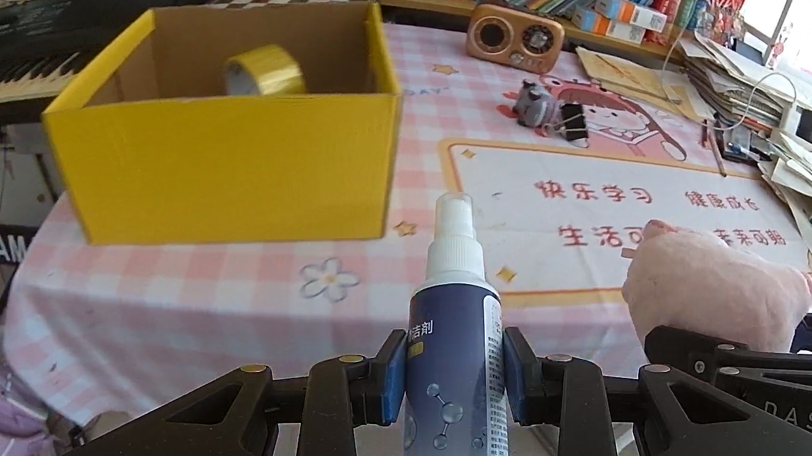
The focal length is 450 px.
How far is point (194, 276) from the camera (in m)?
0.266
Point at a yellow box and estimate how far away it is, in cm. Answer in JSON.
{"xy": [162, 158], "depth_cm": 23.1}
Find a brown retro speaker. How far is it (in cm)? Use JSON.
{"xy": [503, 33], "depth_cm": 60.0}
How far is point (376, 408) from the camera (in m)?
0.097
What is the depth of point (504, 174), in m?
0.422
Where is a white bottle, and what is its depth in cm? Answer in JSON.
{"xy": [452, 375], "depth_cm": 12.1}
